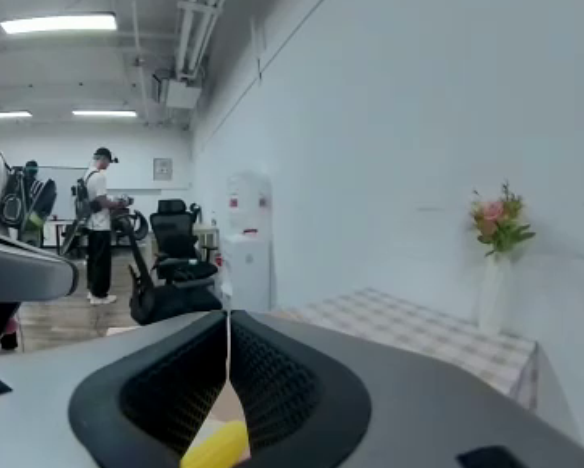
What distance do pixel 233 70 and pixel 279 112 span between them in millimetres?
1361

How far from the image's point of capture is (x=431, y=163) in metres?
0.712

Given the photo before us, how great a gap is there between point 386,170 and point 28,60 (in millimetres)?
4848

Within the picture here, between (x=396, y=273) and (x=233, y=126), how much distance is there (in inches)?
87.59

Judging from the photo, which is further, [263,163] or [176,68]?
[176,68]

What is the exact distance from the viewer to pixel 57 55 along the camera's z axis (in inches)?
73.68

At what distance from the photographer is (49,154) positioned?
3.016 meters

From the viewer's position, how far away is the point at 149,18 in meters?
1.932

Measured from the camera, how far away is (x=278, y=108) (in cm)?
151.5

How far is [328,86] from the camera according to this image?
105.8 cm

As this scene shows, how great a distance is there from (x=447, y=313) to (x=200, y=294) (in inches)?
56.35

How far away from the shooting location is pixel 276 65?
145.4 cm

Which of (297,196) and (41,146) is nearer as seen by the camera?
(297,196)

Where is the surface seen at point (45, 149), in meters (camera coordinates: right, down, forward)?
(-4.675, -1.479, 2.964)

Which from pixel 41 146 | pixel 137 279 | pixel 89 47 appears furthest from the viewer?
pixel 41 146

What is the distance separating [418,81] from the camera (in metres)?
0.679

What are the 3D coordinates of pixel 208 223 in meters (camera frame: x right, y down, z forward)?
(-1.288, -0.143, 3.645)

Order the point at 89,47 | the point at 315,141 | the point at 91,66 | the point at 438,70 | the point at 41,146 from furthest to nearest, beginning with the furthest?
the point at 41,146 → the point at 91,66 → the point at 89,47 → the point at 315,141 → the point at 438,70

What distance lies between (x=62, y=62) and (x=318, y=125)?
4.195m

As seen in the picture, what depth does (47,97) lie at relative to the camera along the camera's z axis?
2.554 m

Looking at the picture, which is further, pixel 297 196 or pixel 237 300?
pixel 237 300

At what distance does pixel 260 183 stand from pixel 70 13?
2.377 metres

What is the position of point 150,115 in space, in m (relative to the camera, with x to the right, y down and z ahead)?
(-2.669, -2.261, 3.764)
